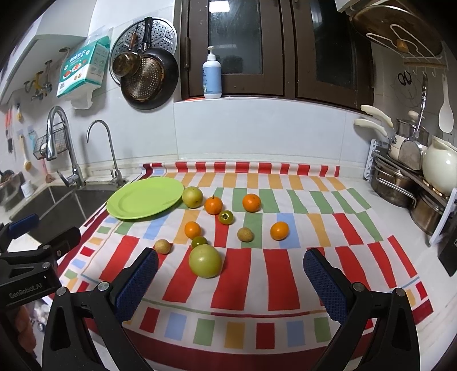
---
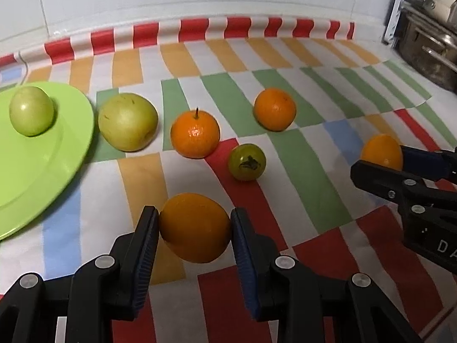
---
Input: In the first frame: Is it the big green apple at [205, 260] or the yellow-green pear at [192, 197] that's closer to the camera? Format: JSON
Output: {"value": "big green apple"}
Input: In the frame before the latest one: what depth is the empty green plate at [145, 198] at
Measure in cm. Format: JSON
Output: {"value_cm": 44.3}
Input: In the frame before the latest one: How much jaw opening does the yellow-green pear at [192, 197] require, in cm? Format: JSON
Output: {"value_cm": 5.0}
